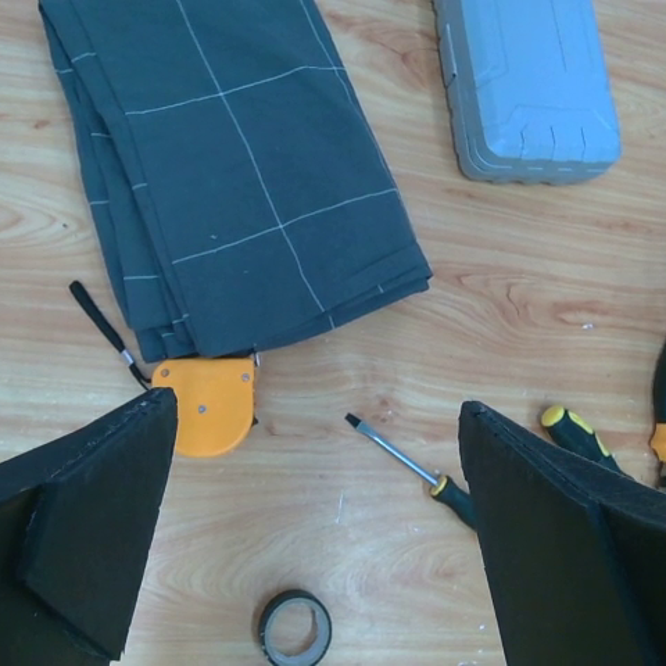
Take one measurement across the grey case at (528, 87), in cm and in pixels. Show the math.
True size ≈ 12.0 cm
Edge pixels: (448, 99), (606, 76)
Size in pixels = √((606 − 448)² + (99 − 76)²) = 160 px
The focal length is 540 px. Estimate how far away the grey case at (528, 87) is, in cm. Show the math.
Distance from the camera = focal length × true size ÷ size in pixels = 540 × 12.0 ÷ 160 = 40.5 cm
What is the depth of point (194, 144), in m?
0.341
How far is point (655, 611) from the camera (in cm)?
6.1
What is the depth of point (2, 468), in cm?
8.9
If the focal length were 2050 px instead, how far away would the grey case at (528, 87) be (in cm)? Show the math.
Distance from the camera = focal length × true size ÷ size in pixels = 2050 × 12.0 ÷ 160 = 153.8 cm
